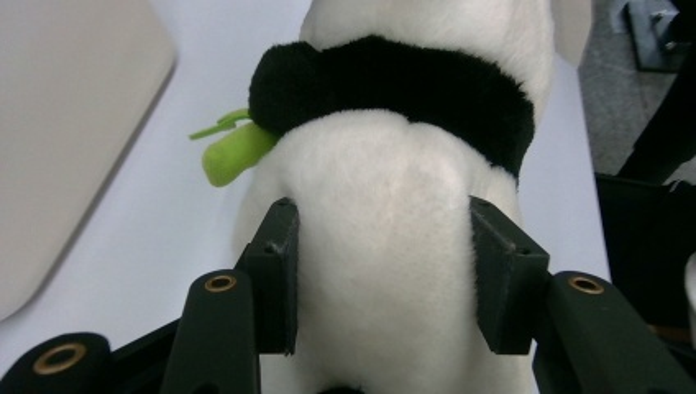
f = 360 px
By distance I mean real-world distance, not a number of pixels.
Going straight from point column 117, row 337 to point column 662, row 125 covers 53.2 cm.
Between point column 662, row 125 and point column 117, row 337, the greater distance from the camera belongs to point column 662, row 125.
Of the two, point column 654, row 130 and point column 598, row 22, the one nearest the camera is point column 654, row 130.
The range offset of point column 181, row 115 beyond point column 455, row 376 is 19.2 cm.
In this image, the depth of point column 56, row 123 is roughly 20.2 cm.
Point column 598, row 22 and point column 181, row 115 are 145.4 cm apart.
